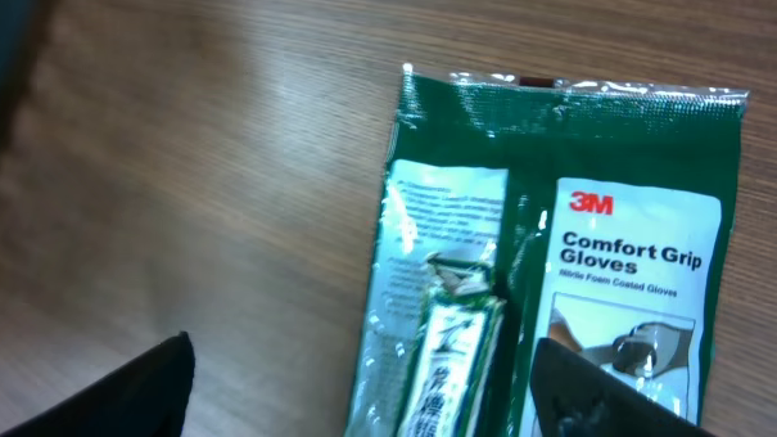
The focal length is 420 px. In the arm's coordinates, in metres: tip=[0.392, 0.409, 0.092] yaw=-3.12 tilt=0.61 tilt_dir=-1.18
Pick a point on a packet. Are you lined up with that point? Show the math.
Packet: at (561, 179)
Spot straight below the gripper: (413, 312)
Gap right in the picture ≈ 0.063 m
Gap up in the picture ≈ 0.057 m
Picture right, in the arm's axes = (cos(yaw), sin(yaw)) = (cos(-3.12), sin(-3.12)) = (-1.000, -0.022)
Picture up, in the arm's axes = (-sin(yaw), cos(yaw)) = (0.022, -1.000)
Move = gap right × picture right + gap up × picture up = 0.063 × (-1.000, -0.022) + 0.057 × (0.022, -1.000) = (-0.062, -0.058) m
Goal = tip + move = (0.392, 0.409) + (-0.062, -0.058) = (0.330, 0.351) m
Length of the move = √((-0.062)² + (-0.058)²) = 0.085 m
Lined up (within 0.02 m)? 0.085 ≥ 0.02, so no
